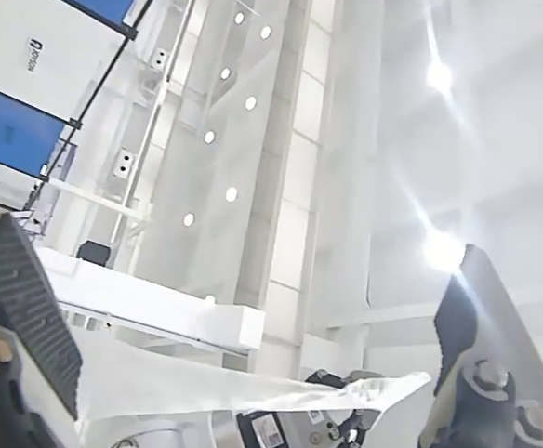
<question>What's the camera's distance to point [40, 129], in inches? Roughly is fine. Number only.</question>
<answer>157</answer>
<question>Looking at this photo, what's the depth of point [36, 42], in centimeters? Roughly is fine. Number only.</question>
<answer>304</answer>
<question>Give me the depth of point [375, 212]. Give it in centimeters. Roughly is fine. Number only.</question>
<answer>737</answer>
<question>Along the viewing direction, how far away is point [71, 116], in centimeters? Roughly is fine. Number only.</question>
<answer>379</answer>
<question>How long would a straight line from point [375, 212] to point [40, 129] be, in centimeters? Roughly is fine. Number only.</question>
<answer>516</answer>
